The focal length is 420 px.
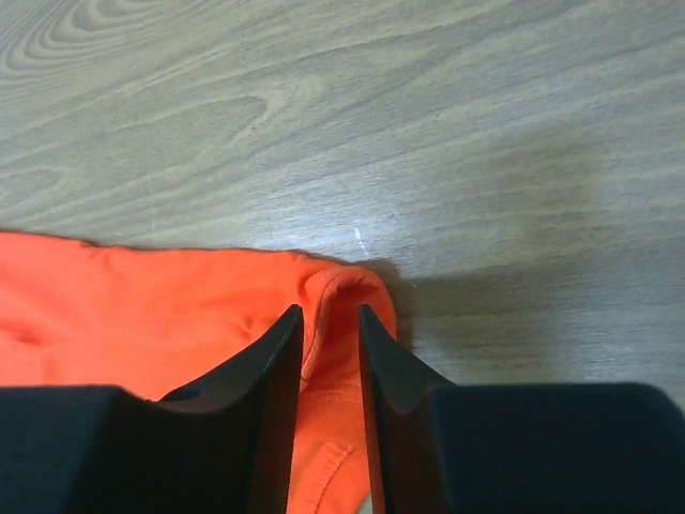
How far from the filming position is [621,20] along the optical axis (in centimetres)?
13.0

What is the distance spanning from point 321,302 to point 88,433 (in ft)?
0.439

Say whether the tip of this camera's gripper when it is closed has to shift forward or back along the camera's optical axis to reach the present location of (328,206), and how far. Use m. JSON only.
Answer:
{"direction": "forward", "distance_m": 0.031}

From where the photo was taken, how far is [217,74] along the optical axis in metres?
0.196

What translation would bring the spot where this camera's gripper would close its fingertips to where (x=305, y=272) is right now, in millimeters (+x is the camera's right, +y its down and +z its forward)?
(-12, -14, 33)

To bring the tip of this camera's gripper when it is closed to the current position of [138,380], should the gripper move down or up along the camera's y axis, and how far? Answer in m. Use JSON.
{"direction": "down", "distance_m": 0.047}

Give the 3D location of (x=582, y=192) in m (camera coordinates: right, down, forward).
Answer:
(0.079, -0.023, 0.140)

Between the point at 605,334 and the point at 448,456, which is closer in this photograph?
the point at 448,456

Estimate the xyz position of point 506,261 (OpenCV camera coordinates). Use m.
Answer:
(0.059, 0.001, 0.153)

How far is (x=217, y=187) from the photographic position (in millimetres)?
204

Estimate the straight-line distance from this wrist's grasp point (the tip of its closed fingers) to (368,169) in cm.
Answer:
6.1

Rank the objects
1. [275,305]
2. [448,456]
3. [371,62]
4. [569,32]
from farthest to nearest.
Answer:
[275,305], [371,62], [569,32], [448,456]

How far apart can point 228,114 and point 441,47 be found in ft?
0.326

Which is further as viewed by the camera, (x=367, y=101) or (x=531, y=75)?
(x=367, y=101)

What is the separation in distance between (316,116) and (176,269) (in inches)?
4.16

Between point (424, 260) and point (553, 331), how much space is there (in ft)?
0.172

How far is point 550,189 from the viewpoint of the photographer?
0.144 meters

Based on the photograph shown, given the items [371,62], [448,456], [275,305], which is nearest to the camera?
[448,456]

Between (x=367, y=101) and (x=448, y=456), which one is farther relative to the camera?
(x=367, y=101)

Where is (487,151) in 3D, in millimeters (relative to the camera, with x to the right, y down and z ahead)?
(51, -39, 151)

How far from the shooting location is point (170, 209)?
21.8 centimetres

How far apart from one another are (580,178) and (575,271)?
0.031 metres

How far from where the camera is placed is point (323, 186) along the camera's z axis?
0.180 m

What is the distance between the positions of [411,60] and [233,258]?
0.381ft

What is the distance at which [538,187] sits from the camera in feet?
0.477

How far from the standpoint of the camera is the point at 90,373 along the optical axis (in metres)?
0.247

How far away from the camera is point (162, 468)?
0.047m
